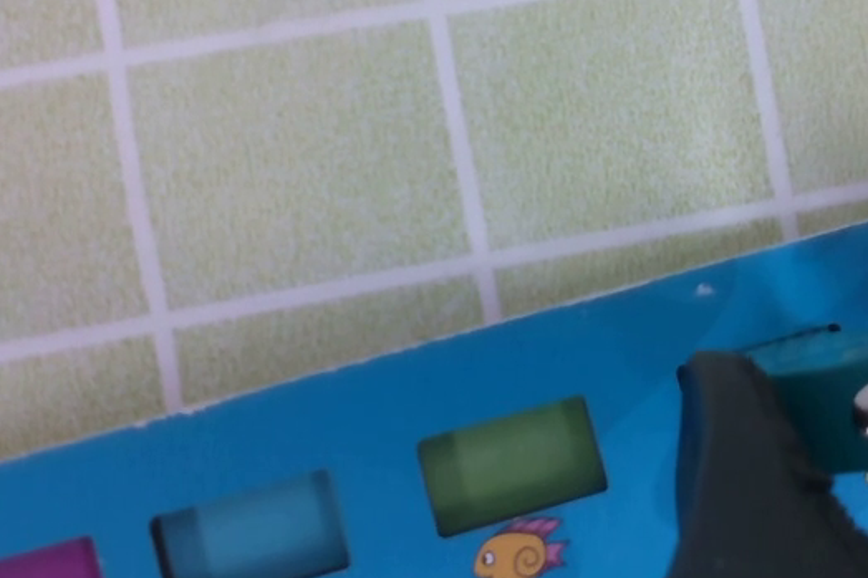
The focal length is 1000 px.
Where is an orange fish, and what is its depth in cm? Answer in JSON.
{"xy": [519, 553], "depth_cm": 14.5}
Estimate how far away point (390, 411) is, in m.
0.146
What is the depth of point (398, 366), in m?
0.147
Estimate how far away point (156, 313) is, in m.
0.152
